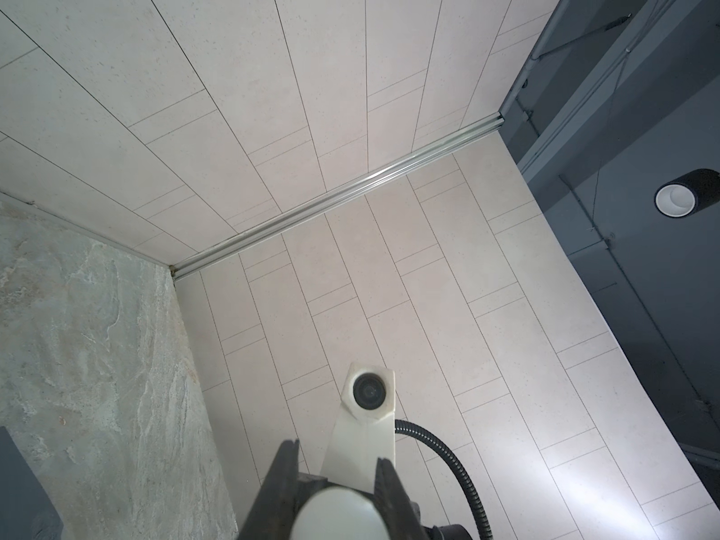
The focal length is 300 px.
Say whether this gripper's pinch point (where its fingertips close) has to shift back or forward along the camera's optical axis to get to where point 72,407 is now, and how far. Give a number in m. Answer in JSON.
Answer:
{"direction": "forward", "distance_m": 0.270}

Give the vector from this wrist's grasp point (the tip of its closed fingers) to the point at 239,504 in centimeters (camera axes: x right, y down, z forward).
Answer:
(-27.8, 47.2, 57.8)

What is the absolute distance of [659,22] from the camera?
191.2 centimetres

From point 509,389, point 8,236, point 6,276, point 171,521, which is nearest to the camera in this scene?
point 6,276

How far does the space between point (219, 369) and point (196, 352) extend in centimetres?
7.9

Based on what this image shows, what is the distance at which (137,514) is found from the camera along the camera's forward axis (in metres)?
0.389

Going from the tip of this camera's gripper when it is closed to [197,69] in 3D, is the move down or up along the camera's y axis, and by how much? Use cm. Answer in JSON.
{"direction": "up", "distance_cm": 31.2}

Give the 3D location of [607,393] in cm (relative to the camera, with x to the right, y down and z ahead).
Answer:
(54.5, 25.9, 72.8)

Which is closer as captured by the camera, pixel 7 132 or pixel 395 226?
pixel 7 132

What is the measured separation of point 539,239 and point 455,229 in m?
0.198

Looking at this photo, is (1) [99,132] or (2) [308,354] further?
(2) [308,354]

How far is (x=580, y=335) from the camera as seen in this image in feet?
2.484

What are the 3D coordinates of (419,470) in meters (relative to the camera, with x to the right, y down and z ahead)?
(0.134, 0.432, 0.688)

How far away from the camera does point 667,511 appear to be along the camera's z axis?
0.672m

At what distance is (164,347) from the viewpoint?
595mm

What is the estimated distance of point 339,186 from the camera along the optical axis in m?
0.821

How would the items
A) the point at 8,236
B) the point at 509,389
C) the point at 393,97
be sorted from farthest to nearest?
the point at 509,389 > the point at 393,97 > the point at 8,236

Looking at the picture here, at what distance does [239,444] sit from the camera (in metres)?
0.701

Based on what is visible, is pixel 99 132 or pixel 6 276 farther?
pixel 99 132

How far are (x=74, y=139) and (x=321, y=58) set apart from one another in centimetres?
37.9

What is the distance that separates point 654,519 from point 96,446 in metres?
1.047

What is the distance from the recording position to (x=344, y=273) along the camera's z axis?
0.802 m

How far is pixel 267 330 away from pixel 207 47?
0.571 meters

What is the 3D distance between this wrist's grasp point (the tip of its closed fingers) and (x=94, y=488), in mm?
477

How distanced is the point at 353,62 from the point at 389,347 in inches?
22.14

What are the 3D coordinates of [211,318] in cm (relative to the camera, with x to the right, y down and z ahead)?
(-40.9, 12.6, 77.8)

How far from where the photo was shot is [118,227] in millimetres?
578
